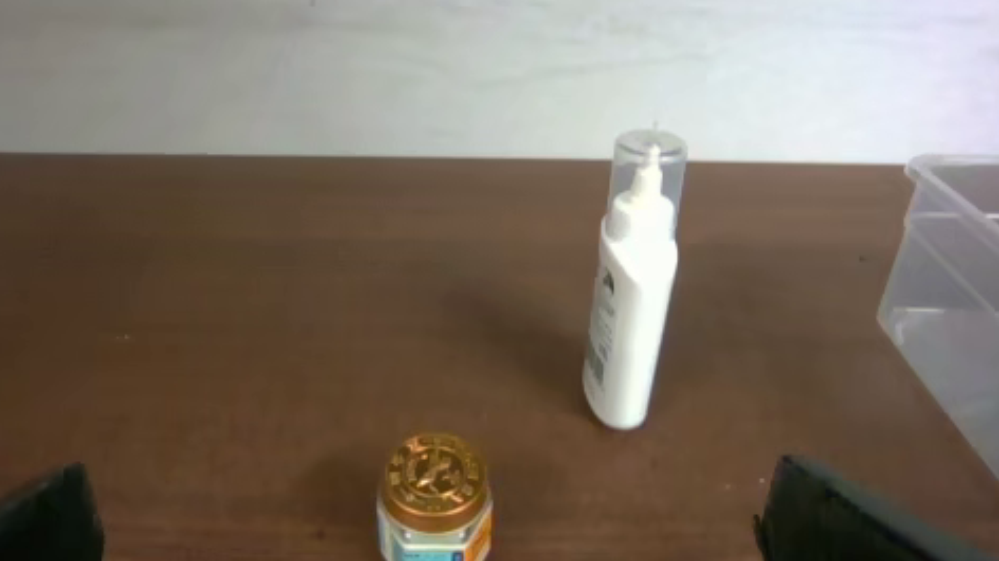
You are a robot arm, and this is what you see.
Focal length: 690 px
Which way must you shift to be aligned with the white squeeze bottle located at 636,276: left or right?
Right
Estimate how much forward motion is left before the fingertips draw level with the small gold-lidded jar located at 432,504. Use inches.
4.4 in
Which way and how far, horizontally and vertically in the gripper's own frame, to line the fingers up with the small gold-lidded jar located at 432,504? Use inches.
0.1 in left, 4.7 in down
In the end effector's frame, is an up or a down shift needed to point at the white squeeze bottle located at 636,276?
Down
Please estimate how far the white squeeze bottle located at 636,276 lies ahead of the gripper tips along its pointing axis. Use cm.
19.1 cm
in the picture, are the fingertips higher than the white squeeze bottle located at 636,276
No
